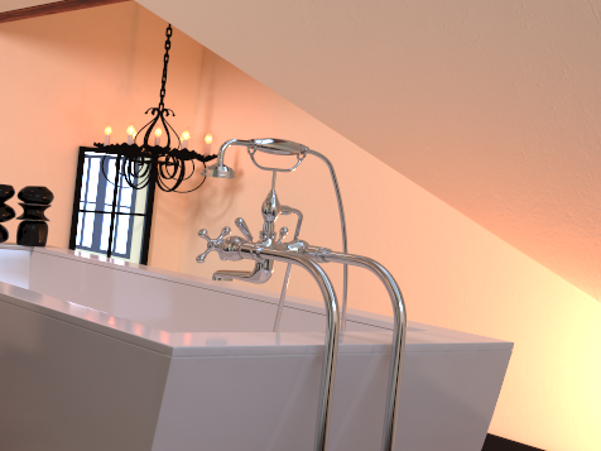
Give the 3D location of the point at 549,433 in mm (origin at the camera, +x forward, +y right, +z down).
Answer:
(3965, 862, 722)

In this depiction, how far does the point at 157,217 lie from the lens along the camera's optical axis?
5.73 m

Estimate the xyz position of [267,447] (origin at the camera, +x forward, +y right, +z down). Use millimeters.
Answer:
(1941, -59, 384)

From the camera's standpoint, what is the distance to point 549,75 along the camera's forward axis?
266 cm

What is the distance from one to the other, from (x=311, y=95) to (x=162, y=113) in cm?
201

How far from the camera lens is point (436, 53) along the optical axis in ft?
9.47

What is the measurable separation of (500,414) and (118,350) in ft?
8.28

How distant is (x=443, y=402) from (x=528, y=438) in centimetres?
198

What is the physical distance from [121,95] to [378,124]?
2.58 meters

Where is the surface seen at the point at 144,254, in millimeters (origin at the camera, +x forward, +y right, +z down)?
(5669, -796, 148)

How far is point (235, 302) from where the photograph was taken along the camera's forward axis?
2827 mm

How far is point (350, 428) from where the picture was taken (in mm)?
2047

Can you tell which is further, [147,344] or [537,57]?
[537,57]

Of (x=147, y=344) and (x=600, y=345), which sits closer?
(x=147, y=344)

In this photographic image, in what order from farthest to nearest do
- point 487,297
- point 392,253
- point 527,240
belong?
point 392,253 → point 487,297 → point 527,240

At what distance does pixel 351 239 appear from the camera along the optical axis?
481 cm

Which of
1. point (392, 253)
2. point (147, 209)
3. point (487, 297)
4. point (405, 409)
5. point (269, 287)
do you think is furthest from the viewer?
point (147, 209)

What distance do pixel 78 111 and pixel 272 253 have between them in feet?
11.7

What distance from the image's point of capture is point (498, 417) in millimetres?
4143

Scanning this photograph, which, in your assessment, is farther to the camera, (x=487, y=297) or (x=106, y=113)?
(x=106, y=113)

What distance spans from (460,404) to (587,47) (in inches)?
34.5

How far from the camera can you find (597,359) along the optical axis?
3.82m

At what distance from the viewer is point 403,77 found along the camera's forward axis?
119 inches
